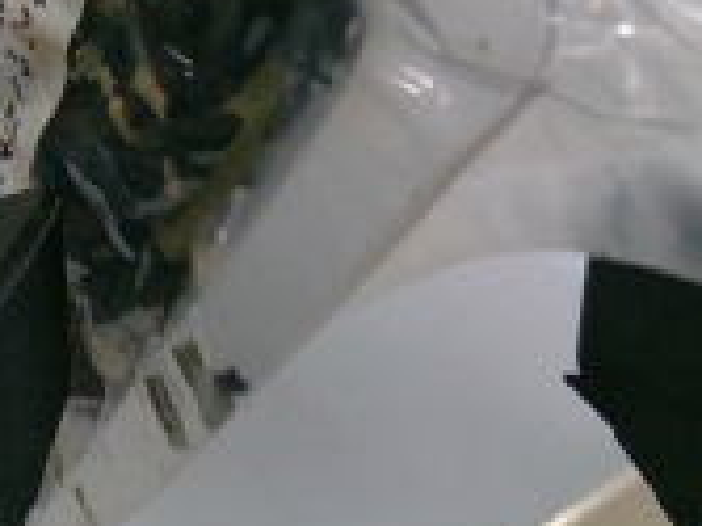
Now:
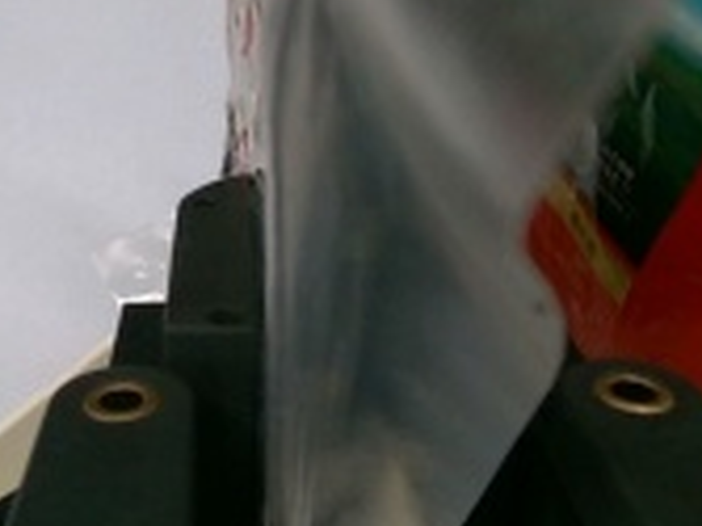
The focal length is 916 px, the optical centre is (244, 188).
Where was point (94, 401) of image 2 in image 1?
on the gripper
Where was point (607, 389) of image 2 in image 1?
on the gripper
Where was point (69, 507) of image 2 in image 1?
on the gripper
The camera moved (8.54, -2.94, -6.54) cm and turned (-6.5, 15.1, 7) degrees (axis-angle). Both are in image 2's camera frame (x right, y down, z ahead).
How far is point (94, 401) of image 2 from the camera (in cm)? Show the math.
Match in image 1: it moves with the camera, so can't triangulate
Depth ≈ 7.5 cm
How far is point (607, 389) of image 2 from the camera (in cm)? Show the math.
Match in image 1: it moves with the camera, so can't triangulate
Depth ≈ 7.6 cm
